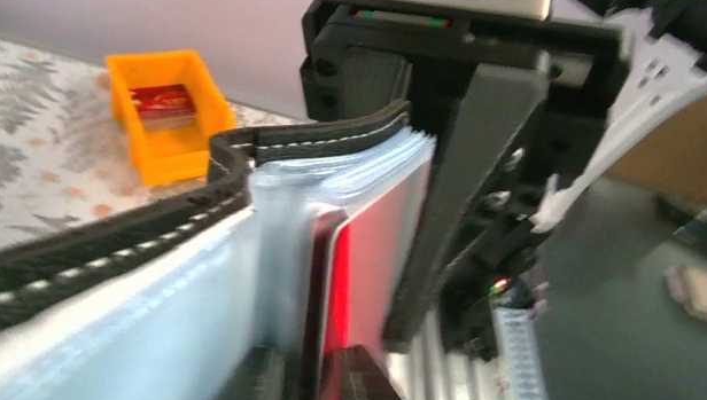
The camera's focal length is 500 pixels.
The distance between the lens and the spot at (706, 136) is 839 millimetres.
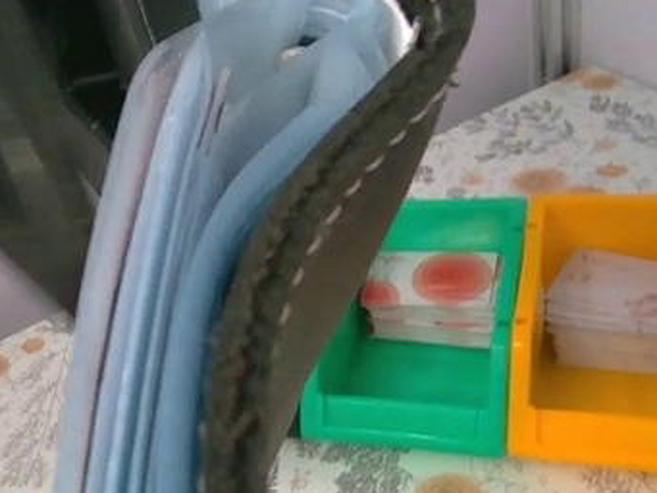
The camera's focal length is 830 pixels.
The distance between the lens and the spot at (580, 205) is 585 millimetres.
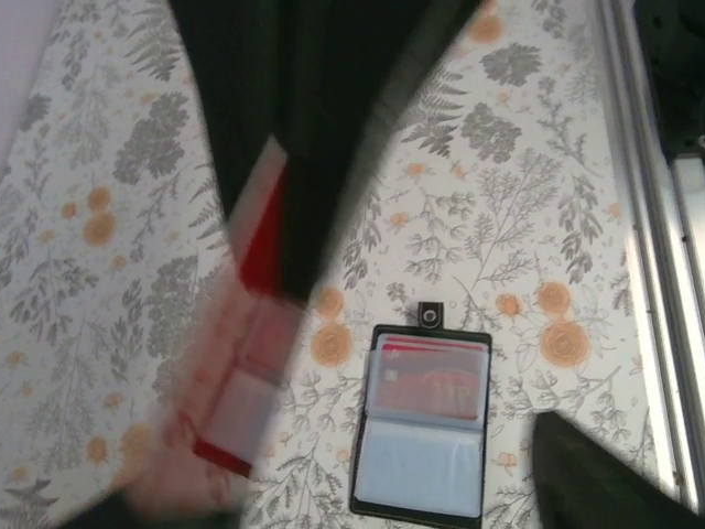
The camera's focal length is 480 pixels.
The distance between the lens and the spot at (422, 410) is 387 millimetres.
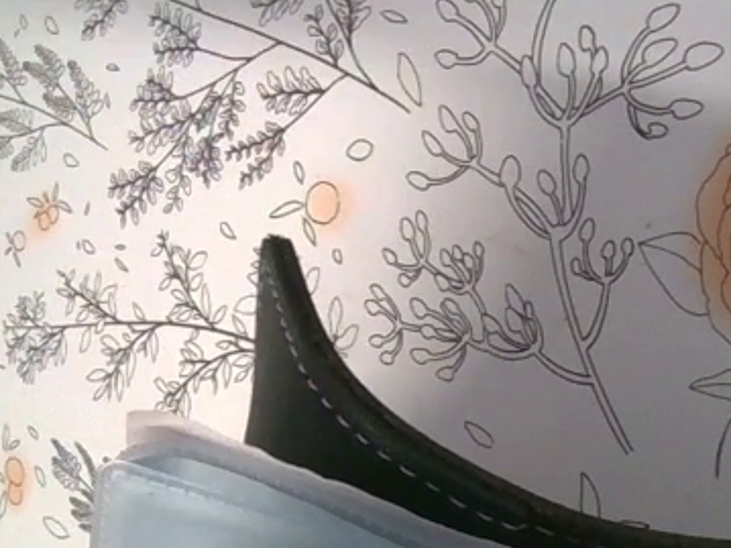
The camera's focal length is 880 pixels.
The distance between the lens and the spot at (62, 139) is 238 millimetres.
